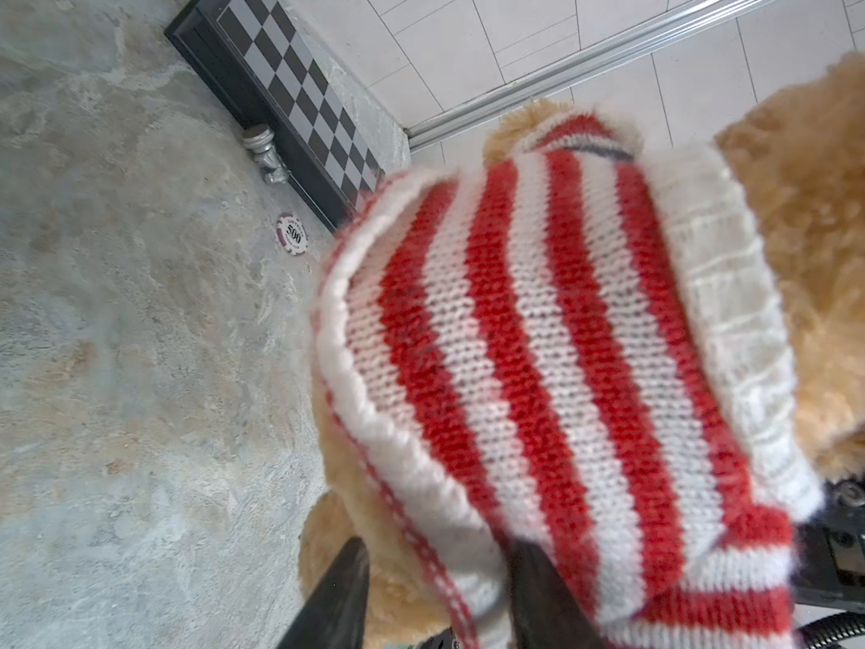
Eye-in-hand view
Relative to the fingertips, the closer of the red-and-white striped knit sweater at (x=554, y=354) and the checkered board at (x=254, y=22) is the red-and-white striped knit sweater.
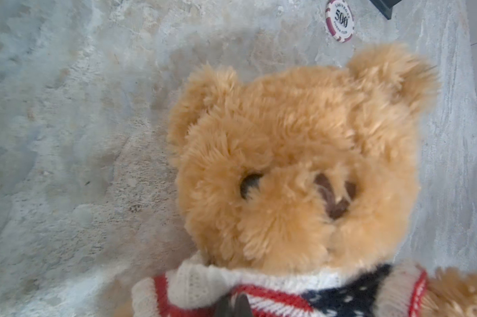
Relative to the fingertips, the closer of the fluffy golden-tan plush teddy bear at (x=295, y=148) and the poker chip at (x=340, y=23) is the fluffy golden-tan plush teddy bear.
